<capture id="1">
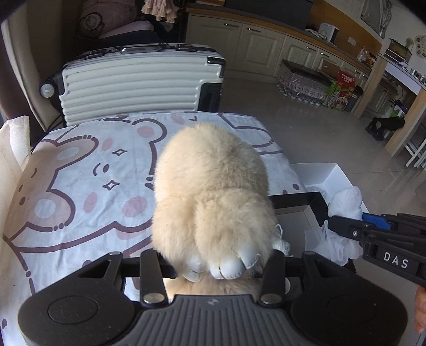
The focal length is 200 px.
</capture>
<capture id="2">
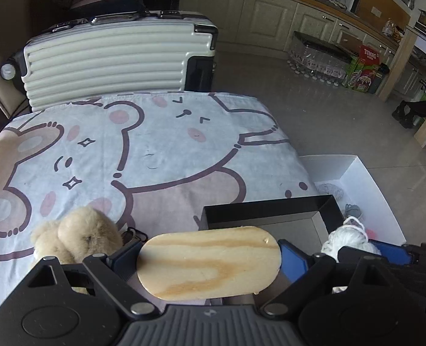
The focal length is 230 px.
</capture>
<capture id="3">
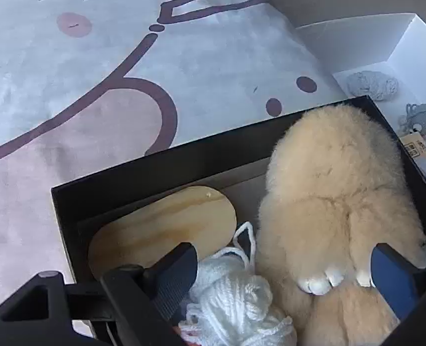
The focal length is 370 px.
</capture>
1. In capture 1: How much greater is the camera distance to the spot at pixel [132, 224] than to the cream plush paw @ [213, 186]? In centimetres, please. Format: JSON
{"value_cm": 22.2}
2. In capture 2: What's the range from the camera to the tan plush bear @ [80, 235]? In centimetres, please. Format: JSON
{"value_cm": 20.8}
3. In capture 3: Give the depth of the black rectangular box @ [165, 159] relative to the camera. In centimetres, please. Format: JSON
{"value_cm": 19.4}
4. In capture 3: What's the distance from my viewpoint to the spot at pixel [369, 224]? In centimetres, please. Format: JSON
{"value_cm": 17.4}
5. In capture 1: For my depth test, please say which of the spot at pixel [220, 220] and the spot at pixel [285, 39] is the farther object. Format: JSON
{"value": "spot at pixel [285, 39]"}
